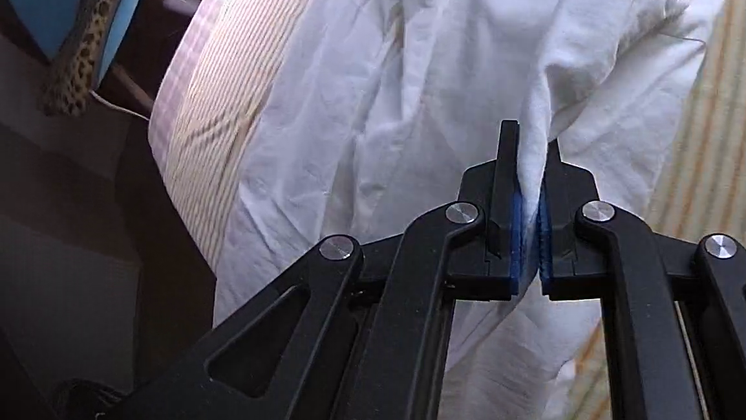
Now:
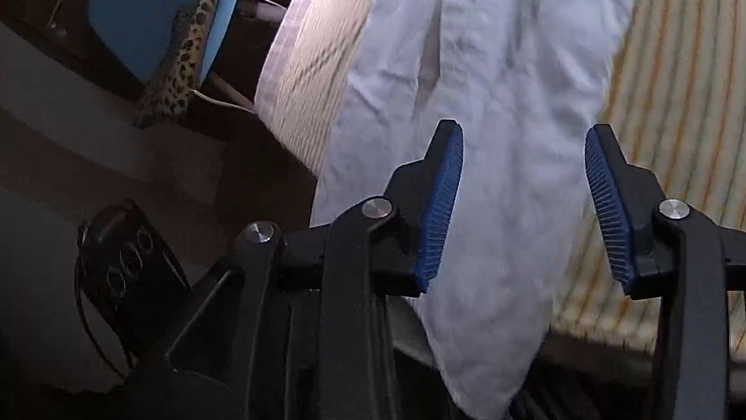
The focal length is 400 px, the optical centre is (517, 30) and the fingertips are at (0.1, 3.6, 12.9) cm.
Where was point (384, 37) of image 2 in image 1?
[280, 151]
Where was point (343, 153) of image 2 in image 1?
[240, 276]
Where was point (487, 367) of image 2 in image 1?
out of view
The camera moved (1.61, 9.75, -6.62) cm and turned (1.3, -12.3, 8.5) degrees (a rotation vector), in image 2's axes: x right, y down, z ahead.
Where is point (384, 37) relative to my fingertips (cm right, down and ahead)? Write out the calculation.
In image 1: (280, 151)
Lens distortion: too large to triangulate
Depth by eye: about 30.7 cm
Right of the camera: about -10.7 cm
Down from the camera: about 0.6 cm
Offset = (right, down, depth) - fingertips = (-10.7, 0.6, 30.7) - (0.1, 3.6, 12.9) = (-10.8, -3.0, 17.8) cm
Between the fingers? no
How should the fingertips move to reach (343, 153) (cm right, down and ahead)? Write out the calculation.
In image 1: (240, 276)
Lens distortion: too large to triangulate
Depth by eye: about 28.4 cm
Right of the camera: about -13.8 cm
Down from the camera: about 9.7 cm
Offset = (right, down, depth) - fingertips = (-13.8, 9.7, 28.4) - (0.1, 3.6, 12.9) = (-13.9, 6.1, 15.5) cm
Between the fingers? no
